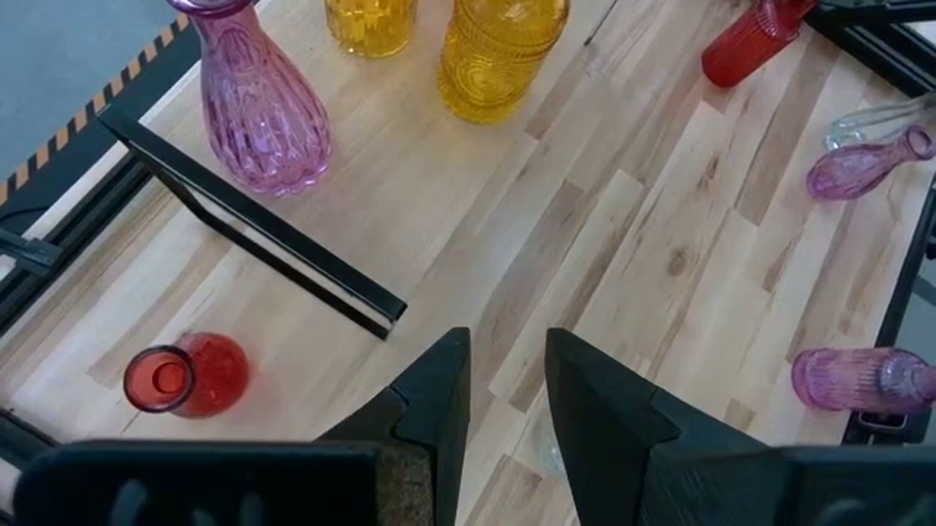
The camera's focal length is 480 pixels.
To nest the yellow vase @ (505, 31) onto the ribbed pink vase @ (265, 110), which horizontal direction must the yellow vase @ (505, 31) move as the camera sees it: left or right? left
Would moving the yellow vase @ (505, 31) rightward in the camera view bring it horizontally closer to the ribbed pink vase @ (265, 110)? no
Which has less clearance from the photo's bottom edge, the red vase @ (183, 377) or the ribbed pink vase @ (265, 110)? the red vase
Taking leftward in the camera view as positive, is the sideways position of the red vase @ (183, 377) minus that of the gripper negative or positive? positive
